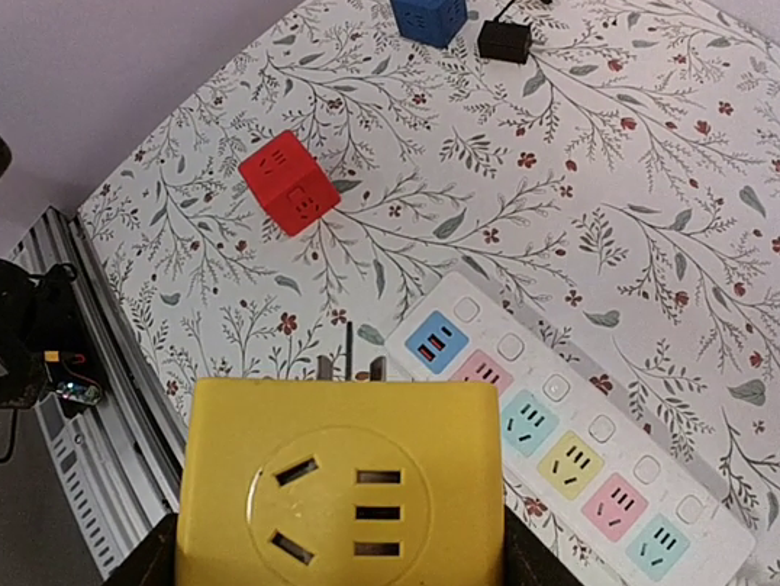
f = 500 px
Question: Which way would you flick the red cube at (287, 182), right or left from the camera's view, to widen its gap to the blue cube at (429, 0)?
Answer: left

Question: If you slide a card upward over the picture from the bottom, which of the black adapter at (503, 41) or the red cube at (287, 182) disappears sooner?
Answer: the red cube

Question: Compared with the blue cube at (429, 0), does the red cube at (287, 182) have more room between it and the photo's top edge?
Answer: yes

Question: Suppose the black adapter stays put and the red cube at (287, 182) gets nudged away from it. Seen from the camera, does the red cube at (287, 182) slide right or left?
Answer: left

